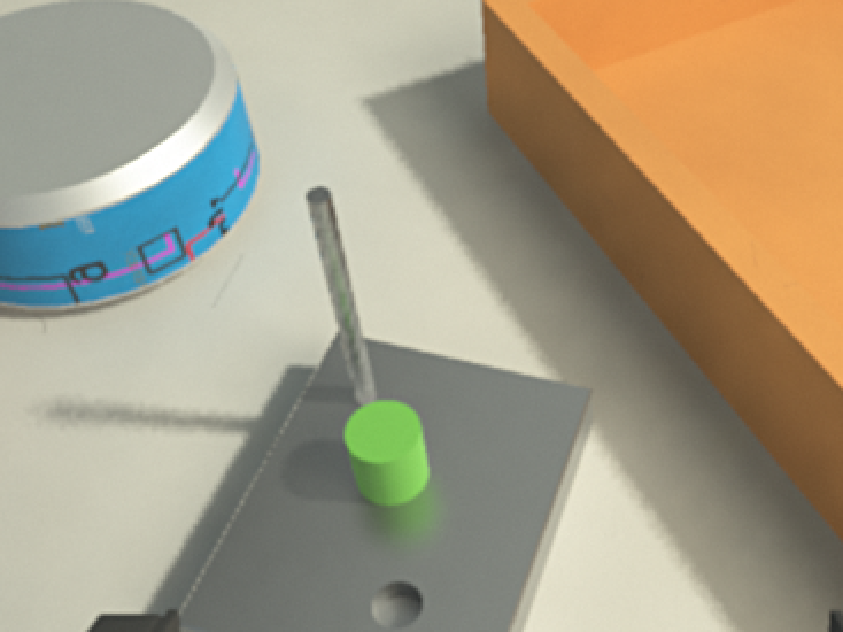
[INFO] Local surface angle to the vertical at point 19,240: 0°
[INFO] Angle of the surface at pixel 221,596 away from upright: 90°
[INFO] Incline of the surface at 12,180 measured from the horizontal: 0°
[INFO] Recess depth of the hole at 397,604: 0.6 cm
